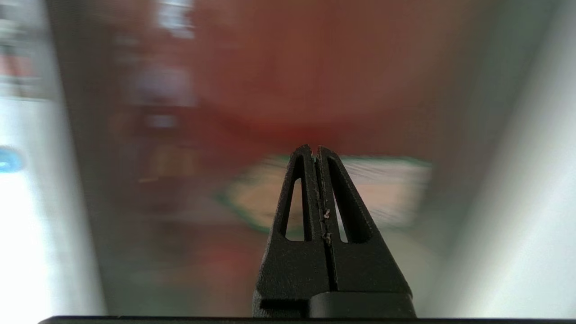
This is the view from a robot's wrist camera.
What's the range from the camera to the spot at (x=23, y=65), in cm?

~26.5 cm

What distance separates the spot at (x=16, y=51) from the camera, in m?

~0.261 m

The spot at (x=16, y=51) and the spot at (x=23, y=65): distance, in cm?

~1.2 cm

